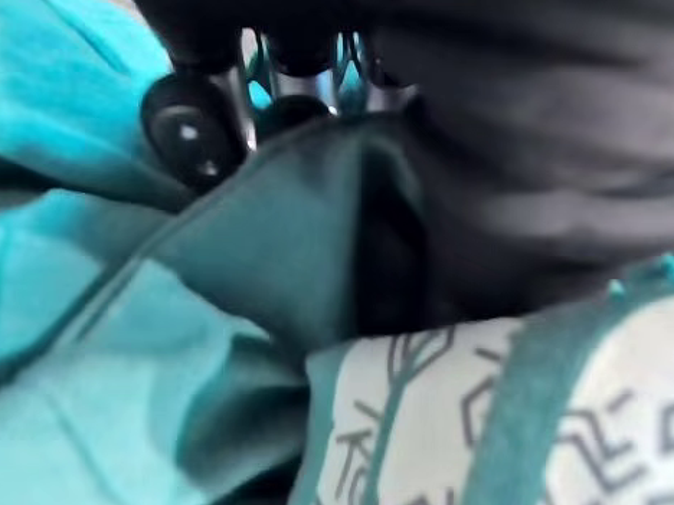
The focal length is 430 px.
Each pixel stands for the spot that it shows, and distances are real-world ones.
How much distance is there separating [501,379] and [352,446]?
1.23 inches

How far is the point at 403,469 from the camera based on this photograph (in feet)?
0.237

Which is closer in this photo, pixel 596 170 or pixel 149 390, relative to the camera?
pixel 596 170

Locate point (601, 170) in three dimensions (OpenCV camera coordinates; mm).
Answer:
(42, -13, 65)

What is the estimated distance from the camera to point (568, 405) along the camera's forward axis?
0.054m

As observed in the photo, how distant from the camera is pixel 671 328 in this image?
0.041 meters

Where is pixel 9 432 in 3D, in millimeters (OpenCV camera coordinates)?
(-67, 37, 96)

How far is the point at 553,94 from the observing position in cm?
6.0

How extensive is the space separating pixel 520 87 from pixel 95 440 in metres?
0.106

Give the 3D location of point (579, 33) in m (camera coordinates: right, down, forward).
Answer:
(0.033, -0.030, 0.057)

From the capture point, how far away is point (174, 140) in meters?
0.104

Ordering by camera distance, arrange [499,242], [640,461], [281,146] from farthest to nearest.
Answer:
[281,146] → [499,242] → [640,461]

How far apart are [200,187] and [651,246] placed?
10.4 cm

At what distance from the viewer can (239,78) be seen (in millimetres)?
99

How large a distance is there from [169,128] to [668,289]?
0.301ft

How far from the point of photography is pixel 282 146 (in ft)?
0.317

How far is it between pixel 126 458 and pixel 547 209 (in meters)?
0.098

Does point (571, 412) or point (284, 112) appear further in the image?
point (284, 112)

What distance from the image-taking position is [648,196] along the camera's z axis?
0.186 feet

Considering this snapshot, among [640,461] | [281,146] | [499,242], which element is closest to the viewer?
[640,461]

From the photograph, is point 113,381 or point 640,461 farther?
point 113,381

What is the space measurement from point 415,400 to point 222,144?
0.083m

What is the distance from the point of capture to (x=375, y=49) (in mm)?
73
